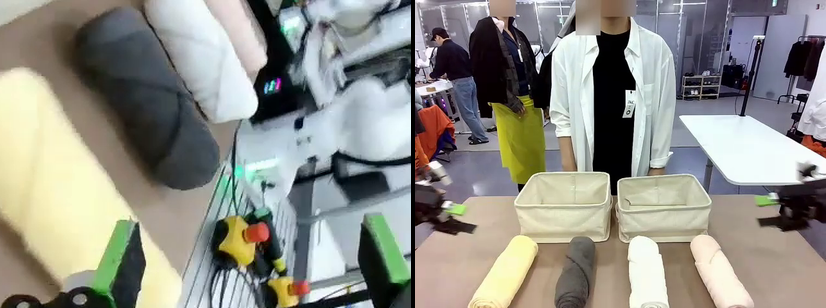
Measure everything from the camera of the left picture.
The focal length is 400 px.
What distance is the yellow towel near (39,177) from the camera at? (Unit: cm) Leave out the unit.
23.5

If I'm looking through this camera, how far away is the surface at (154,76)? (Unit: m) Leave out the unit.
0.373

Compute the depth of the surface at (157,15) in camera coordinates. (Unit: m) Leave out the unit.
0.510

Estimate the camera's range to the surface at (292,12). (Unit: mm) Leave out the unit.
1878

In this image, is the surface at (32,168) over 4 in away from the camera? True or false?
true

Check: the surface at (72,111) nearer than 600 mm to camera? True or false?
true

